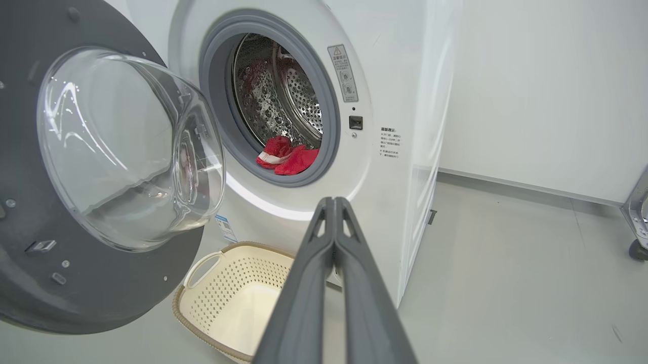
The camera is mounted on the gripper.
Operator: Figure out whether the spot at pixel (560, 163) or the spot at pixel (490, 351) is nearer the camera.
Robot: the spot at pixel (490, 351)
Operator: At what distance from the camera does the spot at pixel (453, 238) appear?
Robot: 751 millimetres
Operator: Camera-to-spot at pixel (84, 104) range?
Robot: 263 millimetres
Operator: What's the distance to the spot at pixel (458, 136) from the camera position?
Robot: 859 millimetres
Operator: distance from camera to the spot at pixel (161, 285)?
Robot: 361 millimetres
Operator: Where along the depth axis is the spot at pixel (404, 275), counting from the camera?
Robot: 540 millimetres
